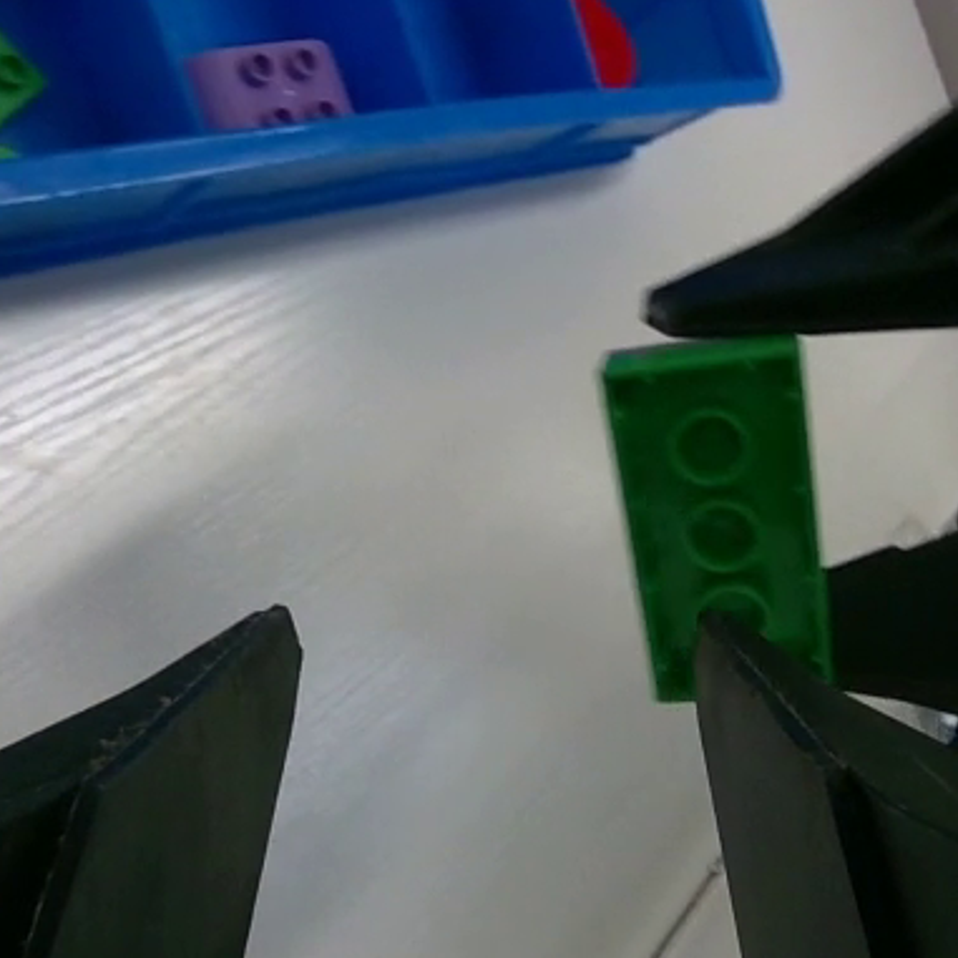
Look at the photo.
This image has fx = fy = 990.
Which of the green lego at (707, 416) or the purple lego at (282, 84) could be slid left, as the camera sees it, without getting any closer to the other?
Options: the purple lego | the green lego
the purple lego
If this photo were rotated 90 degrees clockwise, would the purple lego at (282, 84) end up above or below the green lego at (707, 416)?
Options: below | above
above
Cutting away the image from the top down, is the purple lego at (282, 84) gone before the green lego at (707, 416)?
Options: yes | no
yes
